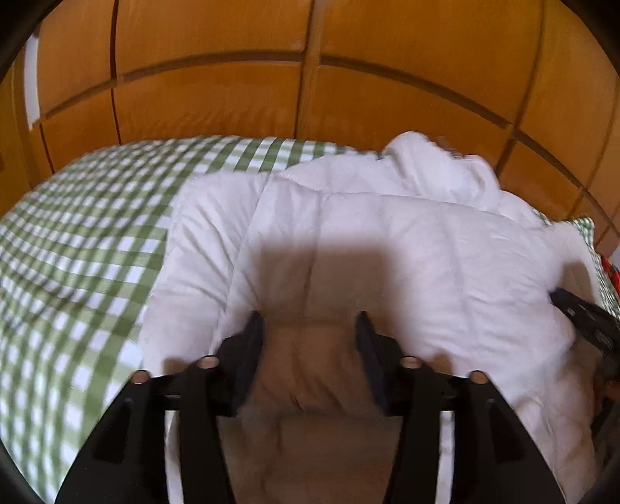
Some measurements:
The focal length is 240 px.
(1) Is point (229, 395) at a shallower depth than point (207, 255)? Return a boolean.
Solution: true
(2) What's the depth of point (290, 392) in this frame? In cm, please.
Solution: 8.5 cm
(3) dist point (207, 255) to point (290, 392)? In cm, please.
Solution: 7.5 cm
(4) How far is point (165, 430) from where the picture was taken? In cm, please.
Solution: 5.2 cm
